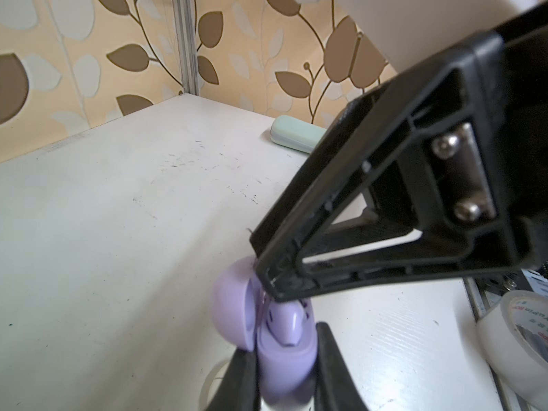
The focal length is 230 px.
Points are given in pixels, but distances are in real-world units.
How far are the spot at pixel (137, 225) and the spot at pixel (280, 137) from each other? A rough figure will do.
318 millimeters.
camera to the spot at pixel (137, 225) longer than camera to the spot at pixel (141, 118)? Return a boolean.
False
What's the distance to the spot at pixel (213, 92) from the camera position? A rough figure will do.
751 millimeters.
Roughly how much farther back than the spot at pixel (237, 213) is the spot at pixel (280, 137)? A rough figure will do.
154 millimeters.
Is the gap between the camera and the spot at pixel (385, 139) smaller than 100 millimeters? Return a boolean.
True
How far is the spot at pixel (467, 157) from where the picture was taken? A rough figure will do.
60 millimeters.
